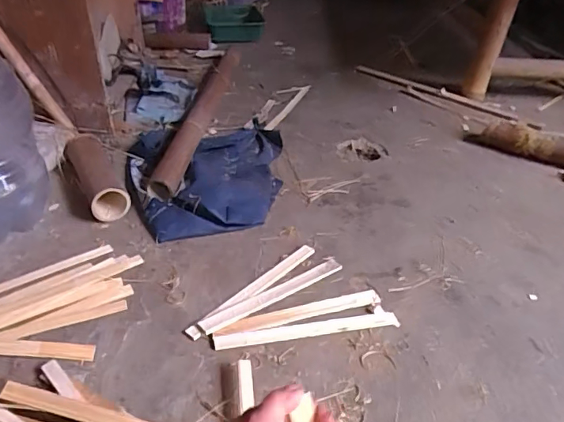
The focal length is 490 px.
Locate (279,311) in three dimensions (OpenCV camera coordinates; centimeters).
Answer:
(-0.6, 16.9, 83.1)

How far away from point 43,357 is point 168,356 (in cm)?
19.0

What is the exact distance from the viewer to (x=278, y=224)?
102.2 centimetres

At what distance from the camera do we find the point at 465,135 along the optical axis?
4.507 feet

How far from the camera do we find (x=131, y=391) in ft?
2.33

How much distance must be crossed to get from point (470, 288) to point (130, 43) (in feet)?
4.34

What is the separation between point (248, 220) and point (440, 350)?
436 millimetres

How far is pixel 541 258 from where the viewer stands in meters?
0.98

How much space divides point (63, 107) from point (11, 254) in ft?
1.67

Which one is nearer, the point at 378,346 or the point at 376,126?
the point at 378,346

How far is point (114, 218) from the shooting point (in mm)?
1038

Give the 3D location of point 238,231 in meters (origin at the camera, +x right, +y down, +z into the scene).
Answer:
(-0.091, 0.041, 1.001)

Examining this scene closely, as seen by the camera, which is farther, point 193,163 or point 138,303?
point 193,163

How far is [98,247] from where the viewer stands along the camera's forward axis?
94.2 cm

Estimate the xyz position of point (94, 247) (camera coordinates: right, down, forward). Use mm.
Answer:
(-376, 74, 951)

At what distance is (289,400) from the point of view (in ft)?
1.29

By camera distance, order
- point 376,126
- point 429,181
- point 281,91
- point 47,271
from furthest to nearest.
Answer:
point 281,91 → point 376,126 → point 429,181 → point 47,271

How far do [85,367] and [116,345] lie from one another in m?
0.06

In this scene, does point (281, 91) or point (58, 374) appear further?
point (281, 91)

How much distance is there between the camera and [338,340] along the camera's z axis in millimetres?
802

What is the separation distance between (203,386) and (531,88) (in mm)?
1403

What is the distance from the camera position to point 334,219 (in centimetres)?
105.3

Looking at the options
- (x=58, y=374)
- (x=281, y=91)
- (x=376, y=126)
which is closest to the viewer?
(x=58, y=374)
